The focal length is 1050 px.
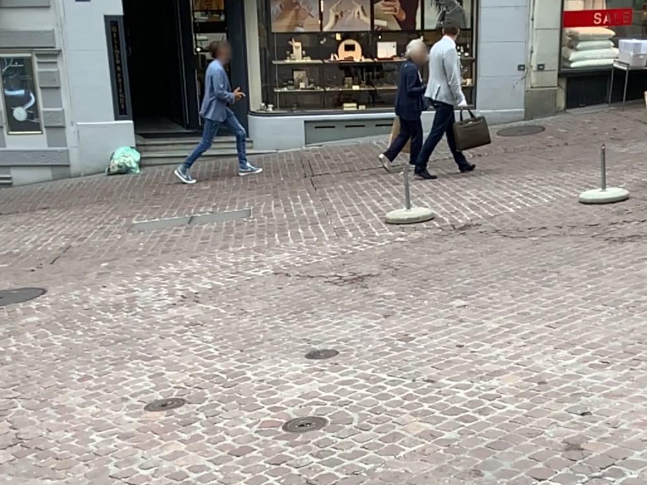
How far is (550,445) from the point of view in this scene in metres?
3.88

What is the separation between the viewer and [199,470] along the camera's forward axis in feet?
13.5

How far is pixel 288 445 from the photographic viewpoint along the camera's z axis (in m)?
4.27

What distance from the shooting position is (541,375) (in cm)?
473

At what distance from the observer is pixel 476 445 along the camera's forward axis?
3.99 metres

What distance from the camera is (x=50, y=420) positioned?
499 cm
